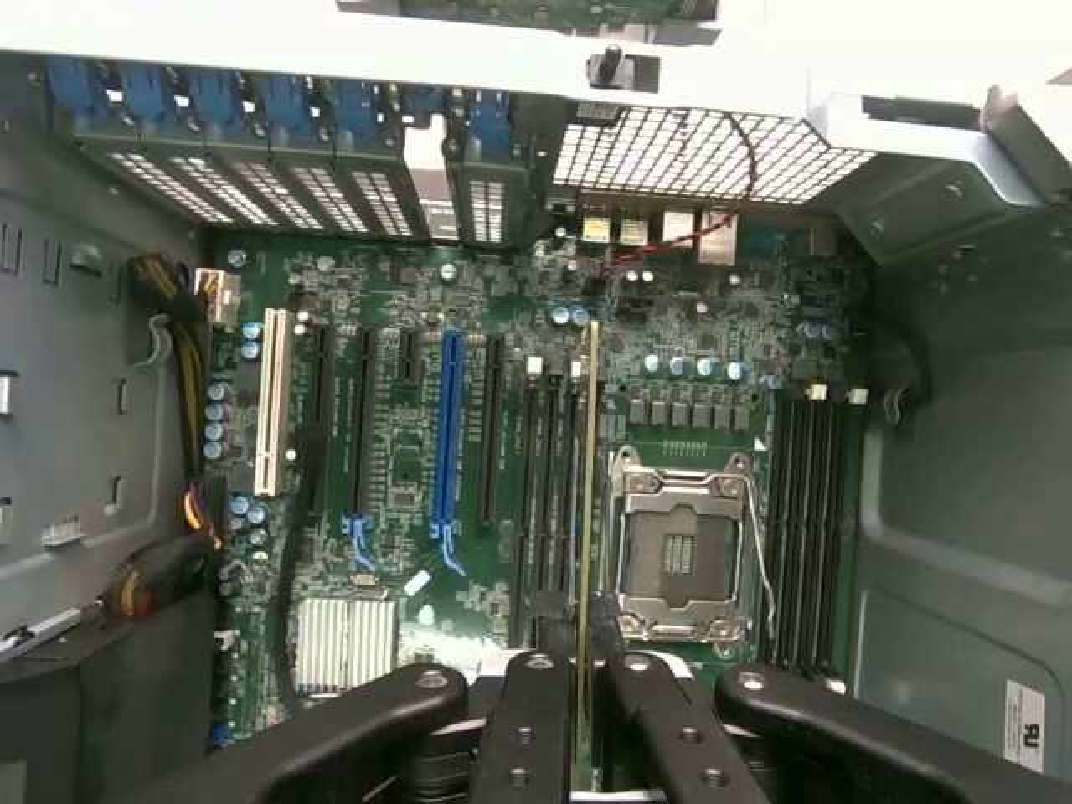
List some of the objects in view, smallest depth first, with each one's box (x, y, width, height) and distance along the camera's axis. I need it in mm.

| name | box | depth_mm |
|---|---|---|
| black cable bundle | [127, 253, 81, 226] | 246 |
| black cable bundle | [102, 534, 112, 86] | 250 |
| black cable bundle | [268, 432, 57, 283] | 303 |
| silver heatsink | [295, 598, 102, 95] | 312 |
| green motherboard | [206, 219, 662, 523] | 316 |
| silver CPU socket | [610, 446, 147, 211] | 325 |

